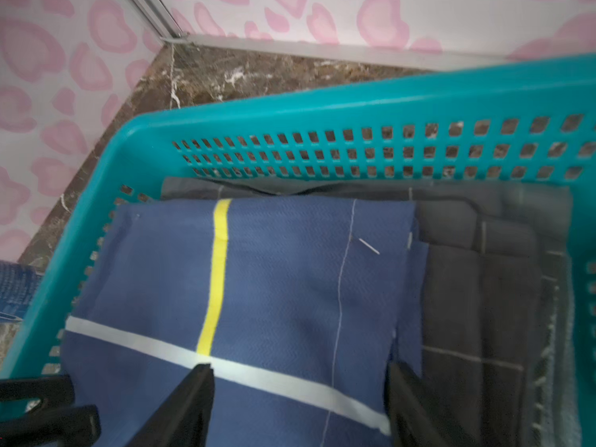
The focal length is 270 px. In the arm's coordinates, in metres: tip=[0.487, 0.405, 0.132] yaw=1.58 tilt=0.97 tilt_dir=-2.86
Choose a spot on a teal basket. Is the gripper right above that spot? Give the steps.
Teal basket: pixel (575, 122)
Spot straight below the gripper: (325, 377)
Offset right in the image ≈ 0.121 m
Offset up in the image ≈ 0.095 m
Image right, in the arm's axes = (cos(yaw), sin(yaw)) = (cos(1.58), sin(1.58)) = (-0.009, 1.000)
Image up, in the arm's axes = (-sin(yaw), cos(yaw)) = (-1.000, -0.009)
Move = offset right · image right + offset up · image up = 0.121 · (-0.009, 1.000) + 0.095 · (-1.000, -0.009) = (-0.096, 0.120) m
New position = tip + move = (0.487, 0.405) + (-0.096, 0.120) = (0.391, 0.525) m
Distance to move = √((-0.096)² + 0.120²) = 0.154 m
Lined up (within 0.02 m)? 0.154 ≥ 0.02, so no
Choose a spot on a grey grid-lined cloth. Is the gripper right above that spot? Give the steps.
Grey grid-lined cloth: pixel (496, 229)
Spot straight below the gripper: (325, 377)
Offset right in the image ≈ 0.087 m
Offset up in the image ≈ 0.061 m
Image right, in the arm's axes = (cos(yaw), sin(yaw)) = (cos(1.58), sin(1.58)) = (-0.009, 1.000)
Image up, in the arm's axes = (-sin(yaw), cos(yaw)) = (-1.000, -0.009)
Move = offset right · image right + offset up · image up = 0.087 · (-0.009, 1.000) + 0.061 · (-1.000, -0.009) = (-0.062, 0.086) m
New position = tip + move = (0.487, 0.405) + (-0.062, 0.086) = (0.425, 0.491) m
Distance to move = √((-0.062)² + 0.086²) = 0.106 m
Lined up (within 0.02 m)? 0.106 ≥ 0.02, so no
